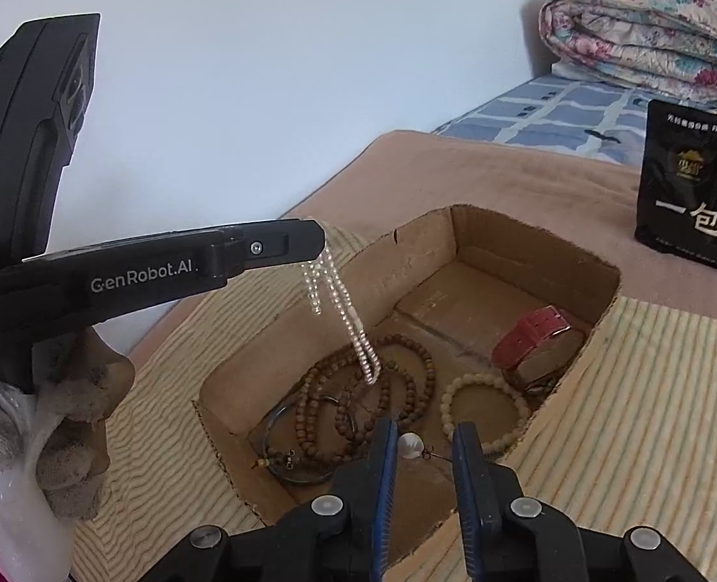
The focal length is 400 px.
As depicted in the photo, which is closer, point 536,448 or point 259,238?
point 259,238

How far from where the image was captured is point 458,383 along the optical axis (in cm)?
25.8

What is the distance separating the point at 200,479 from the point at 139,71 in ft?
1.378

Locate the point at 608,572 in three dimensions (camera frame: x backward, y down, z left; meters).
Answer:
(-0.050, 0.054, -0.046)

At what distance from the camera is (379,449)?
0.322ft

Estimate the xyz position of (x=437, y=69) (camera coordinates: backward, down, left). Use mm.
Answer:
(-689, -443, -139)

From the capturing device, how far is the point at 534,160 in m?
0.485

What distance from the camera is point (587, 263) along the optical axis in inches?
9.48

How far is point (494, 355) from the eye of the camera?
0.222 metres

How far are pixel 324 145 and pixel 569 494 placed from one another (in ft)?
1.794

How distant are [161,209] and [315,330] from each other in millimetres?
280

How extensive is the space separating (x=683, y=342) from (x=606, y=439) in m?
0.112

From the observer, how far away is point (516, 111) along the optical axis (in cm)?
73.4

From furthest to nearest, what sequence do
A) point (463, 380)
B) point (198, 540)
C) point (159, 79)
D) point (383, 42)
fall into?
point (383, 42), point (159, 79), point (463, 380), point (198, 540)

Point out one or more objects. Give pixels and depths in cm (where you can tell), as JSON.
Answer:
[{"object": "open cardboard box", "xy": [500, 240], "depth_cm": 30.9}, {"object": "dark bangle", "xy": [280, 446]}, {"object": "cream bead bracelet", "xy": [483, 395]}, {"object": "red-strapped watch", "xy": [538, 340], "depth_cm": 20.3}, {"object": "pearl necklace", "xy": [345, 311]}, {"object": "small pearl pendant", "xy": [412, 446]}]

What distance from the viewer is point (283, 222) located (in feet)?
0.561

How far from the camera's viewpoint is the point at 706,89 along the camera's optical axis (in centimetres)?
61.2

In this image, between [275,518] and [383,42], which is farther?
[383,42]
